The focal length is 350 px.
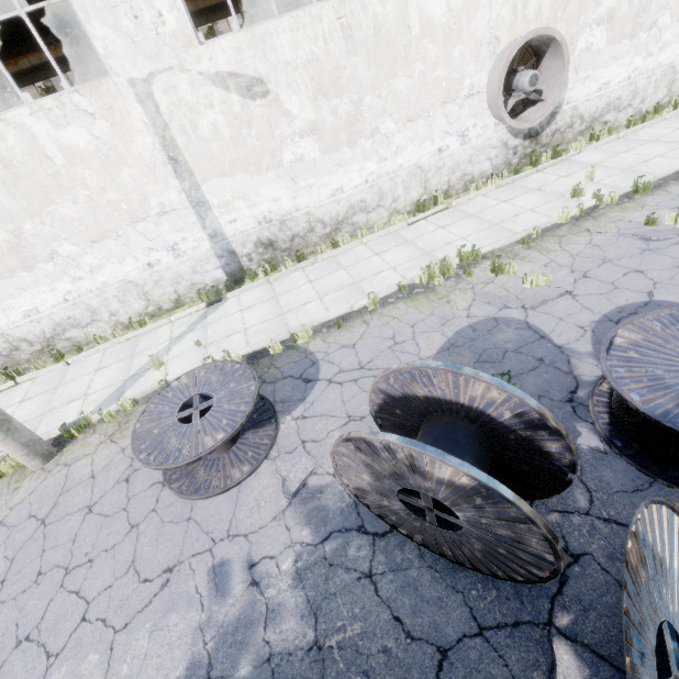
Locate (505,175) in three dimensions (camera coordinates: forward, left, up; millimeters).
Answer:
(11319, -5324, 5251)

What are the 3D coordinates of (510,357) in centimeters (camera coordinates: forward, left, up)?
(568, -275, -29)

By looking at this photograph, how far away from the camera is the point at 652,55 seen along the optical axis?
10940 millimetres

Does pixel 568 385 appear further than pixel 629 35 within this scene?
No

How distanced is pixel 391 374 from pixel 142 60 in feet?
29.0

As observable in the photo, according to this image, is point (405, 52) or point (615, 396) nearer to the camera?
point (615, 396)

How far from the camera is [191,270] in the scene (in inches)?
399

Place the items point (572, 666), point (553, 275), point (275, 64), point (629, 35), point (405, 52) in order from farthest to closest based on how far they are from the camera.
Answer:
point (629, 35) → point (405, 52) → point (275, 64) → point (553, 275) → point (572, 666)

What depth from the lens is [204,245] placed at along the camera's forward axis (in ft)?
32.4

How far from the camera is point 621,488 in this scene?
3.86 meters

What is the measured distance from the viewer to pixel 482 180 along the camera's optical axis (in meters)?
11.4

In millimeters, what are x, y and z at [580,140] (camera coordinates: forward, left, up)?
(11728, -7978, 6593)

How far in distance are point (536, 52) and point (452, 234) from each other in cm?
603

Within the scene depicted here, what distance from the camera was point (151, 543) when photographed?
16.0 feet

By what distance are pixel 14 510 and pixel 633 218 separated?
43.8 ft

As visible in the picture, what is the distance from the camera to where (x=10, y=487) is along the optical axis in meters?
6.55

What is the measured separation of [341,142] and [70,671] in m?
11.1

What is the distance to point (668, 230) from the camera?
7.00 m

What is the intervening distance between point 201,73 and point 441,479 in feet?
31.5

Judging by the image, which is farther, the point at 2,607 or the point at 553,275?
the point at 553,275

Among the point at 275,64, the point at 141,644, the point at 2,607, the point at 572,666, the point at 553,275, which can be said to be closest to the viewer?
the point at 572,666

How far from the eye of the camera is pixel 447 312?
6982mm

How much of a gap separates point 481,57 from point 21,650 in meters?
14.7
